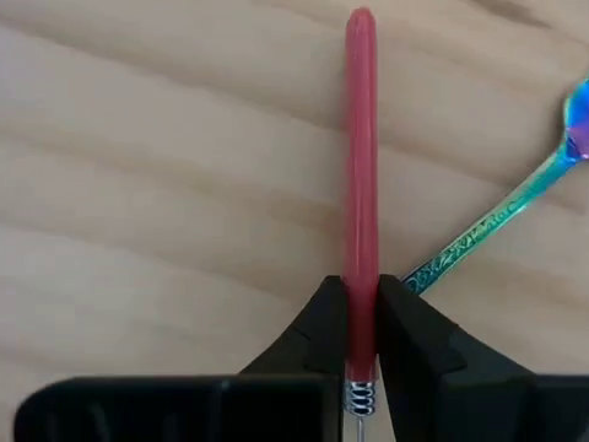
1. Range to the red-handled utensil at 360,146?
10.1cm.
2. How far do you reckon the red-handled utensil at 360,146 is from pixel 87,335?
9.7cm.
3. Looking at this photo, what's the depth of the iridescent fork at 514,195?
10.6cm.
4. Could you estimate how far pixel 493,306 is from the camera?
11.2cm.
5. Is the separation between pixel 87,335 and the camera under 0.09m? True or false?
False.
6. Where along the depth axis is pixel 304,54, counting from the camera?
11.8cm.
